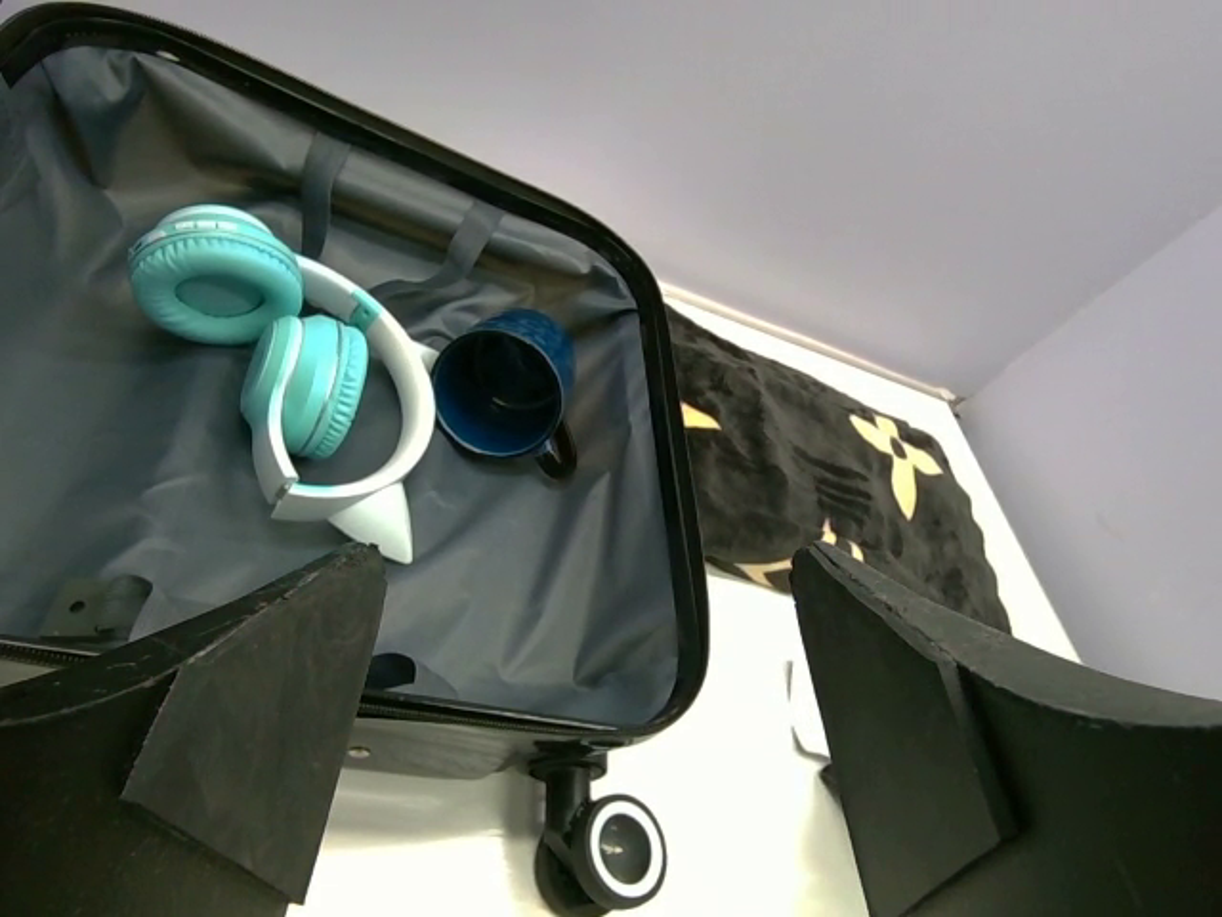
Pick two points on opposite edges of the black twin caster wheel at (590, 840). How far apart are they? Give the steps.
Actual span ≈ 6.5 cm
Endpoints: (540, 841), (662, 839)
Span in pixels = √((662 − 540)² + (841 − 839)²) = 122 px
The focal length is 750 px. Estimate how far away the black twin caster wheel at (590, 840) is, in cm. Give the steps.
Depth = focal length × actual span / span in pixels = 750 × 6.5 / 122 = 40.0 cm
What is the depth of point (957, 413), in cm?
107.7
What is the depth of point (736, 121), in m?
0.69
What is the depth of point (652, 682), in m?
0.40
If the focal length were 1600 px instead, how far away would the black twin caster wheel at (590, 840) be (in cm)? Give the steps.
Depth = focal length × actual span / span in pixels = 1600 × 6.5 / 122 = 85.2 cm
